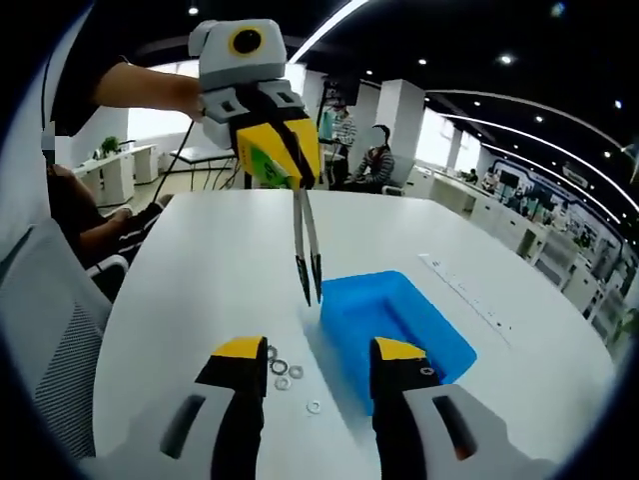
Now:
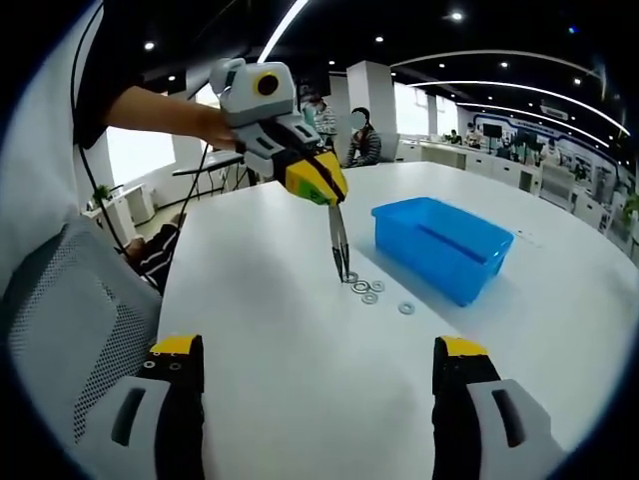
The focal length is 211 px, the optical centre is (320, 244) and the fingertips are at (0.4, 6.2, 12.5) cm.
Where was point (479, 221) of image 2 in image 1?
[445, 324]
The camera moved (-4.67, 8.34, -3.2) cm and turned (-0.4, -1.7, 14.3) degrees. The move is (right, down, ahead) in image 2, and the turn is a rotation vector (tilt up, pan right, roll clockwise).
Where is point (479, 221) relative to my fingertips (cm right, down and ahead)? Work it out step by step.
In image 1: (445, 324)
Lens distortion: too large to triangulate
Estimated depth: about 22.5 cm
Right of the camera: about 21.5 cm
Down from the camera: about -3.1 cm
From the fingertips = (right, down, depth) - fingertips = (21.5, -3.1, 22.5) - (0.4, 6.2, 12.5) = (21.1, -9.3, 10.0) cm
Would the fingertips close on that exact spot? no
